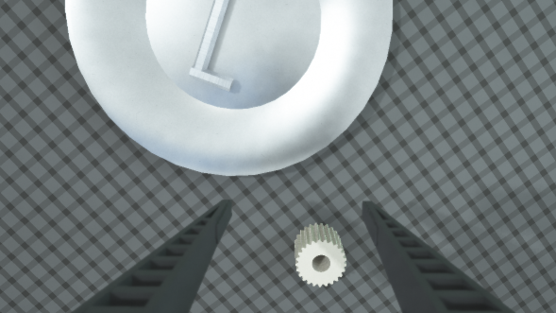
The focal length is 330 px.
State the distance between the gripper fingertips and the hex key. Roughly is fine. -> 110 millimeters
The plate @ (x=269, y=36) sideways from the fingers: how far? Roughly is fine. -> left: 17 millimeters
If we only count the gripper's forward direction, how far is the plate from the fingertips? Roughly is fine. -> 60 millimeters
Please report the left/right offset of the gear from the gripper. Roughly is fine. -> right: 14 millimeters
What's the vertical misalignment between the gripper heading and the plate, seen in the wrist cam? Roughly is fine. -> up: 84 millimeters
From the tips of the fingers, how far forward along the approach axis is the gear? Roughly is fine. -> 47 millimeters
